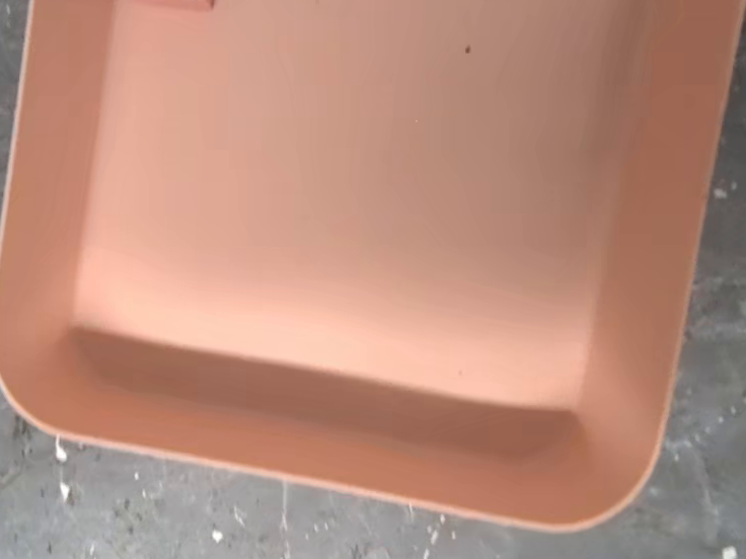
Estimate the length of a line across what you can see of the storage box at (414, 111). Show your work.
Real size ≈ 18.9 cm
Edges: (24, 61), (715, 151)
Size in the image = √((715 − 24)² + (151 − 61)²) = 697 px
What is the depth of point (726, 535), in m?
0.223
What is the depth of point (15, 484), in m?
0.239
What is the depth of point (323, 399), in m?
0.228
